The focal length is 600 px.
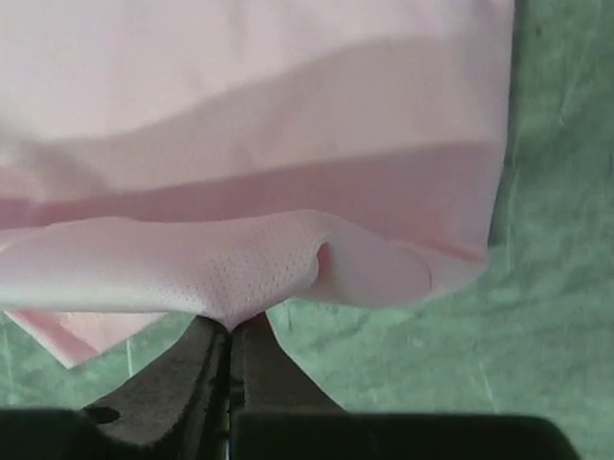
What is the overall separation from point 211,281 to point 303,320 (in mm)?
100

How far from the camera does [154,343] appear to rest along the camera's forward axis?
26.1cm

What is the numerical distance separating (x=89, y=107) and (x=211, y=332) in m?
0.147

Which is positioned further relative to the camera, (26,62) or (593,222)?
(26,62)

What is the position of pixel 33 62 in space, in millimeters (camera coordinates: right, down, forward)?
(-107, -65, 222)

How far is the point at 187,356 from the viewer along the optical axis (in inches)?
3.84

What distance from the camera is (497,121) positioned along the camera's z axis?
17.9 cm

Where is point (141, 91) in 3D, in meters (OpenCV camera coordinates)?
(-0.061, -0.051, 0.213)

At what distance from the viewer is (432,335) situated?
0.216 metres

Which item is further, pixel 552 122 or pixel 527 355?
pixel 527 355

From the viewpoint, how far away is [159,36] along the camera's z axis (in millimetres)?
203

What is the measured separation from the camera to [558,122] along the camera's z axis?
0.177 meters

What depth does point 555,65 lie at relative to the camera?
0.560 feet

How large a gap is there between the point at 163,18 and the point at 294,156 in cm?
6.5

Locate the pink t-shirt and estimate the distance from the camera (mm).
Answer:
(139,70), 210 mm

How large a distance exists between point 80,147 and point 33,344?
118 millimetres

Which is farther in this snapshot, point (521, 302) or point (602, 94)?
point (521, 302)

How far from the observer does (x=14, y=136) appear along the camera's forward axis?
239 millimetres
